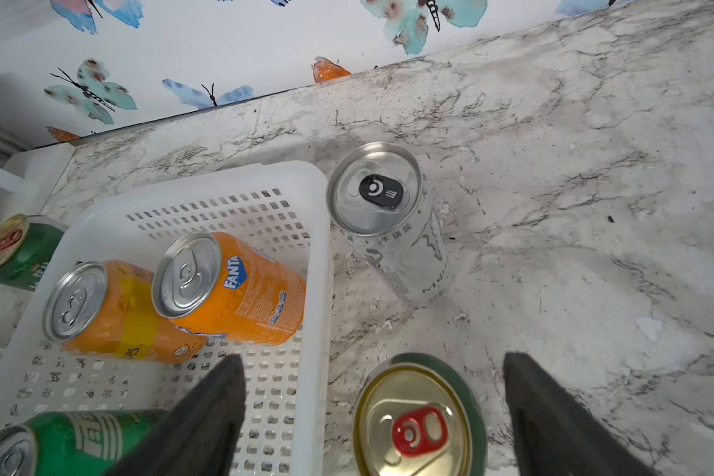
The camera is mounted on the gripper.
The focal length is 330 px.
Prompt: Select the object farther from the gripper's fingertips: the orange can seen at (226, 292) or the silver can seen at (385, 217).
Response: orange can

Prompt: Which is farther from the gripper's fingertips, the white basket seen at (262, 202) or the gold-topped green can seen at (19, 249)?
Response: gold-topped green can

